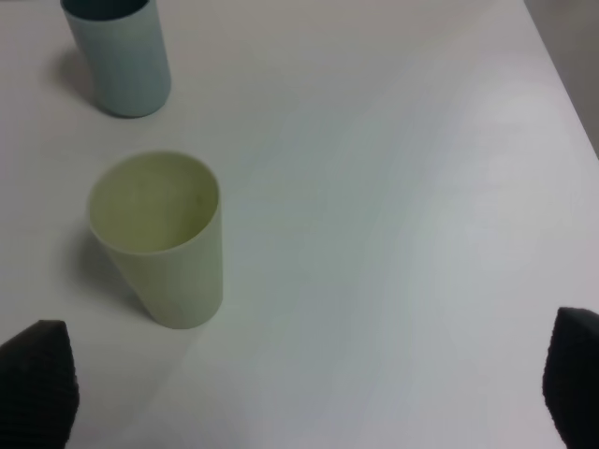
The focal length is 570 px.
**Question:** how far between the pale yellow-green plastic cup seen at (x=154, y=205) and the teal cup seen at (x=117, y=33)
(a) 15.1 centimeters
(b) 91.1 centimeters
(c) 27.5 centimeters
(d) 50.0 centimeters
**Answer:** a

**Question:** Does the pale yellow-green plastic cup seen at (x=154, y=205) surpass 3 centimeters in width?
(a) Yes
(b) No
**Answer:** a

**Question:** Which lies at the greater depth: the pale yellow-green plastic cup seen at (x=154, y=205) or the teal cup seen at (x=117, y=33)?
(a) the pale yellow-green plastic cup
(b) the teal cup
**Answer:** b

